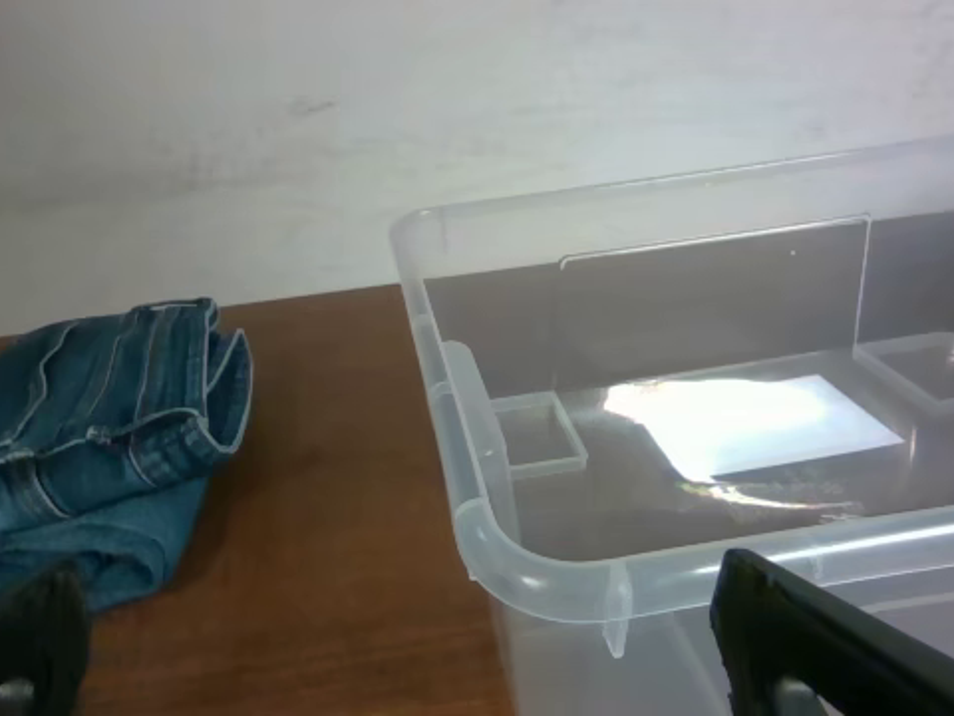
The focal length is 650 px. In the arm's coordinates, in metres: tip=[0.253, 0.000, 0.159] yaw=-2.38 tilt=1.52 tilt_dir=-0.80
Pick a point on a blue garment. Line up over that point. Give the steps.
Blue garment: at (52, 468)
Spot straight below the gripper: below the image
Offset right in the image: about -0.185 m
Offset up in the image: about 0.181 m
Image right, in the arm's axes = (cos(yaw), sin(yaw)) = (cos(-2.38), sin(-2.38)) = (-0.724, -0.690)
Image up, in the arm's axes = (-sin(yaw), cos(yaw)) = (0.690, -0.724)
Move = offset right * image right + offset up * image up = -0.185 * (-0.724, -0.690) + 0.181 * (0.690, -0.724) = (0.259, -0.003) m
Goal = tip + move = (0.253, 0.000) + (0.259, -0.003) = (0.512, -0.003) m
Length of the move = sqrt(0.259^2 + (-0.003)^2) = 0.259 m
Lined up before the move (within 0.02 m)? 0.259 >= 0.02, so no
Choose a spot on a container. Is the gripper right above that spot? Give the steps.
Container: at (728, 347)
Spot straight below the gripper: below the image
Offset right in the image: about 0.196 m
Offset up in the image: about 0.305 m
Image right, in the arm's axes = (cos(yaw), sin(yaw)) = (cos(-2.38), sin(-2.38)) = (-0.724, -0.690)
Image up, in the arm's axes = (-sin(yaw), cos(yaw)) = (0.690, -0.724)
Move = offset right * image right + offset up * image up = 0.196 * (-0.724, -0.690) + 0.305 * (0.690, -0.724) = (0.069, -0.356) m
Goal = tip + move = (0.253, 0.000) + (0.069, -0.356) = (0.322, -0.356) m
Length of the move = sqrt(0.069^2 + (-0.356)^2) = 0.363 m
Lined up (within 0.02 m)? 0.363 >= 0.02, so no
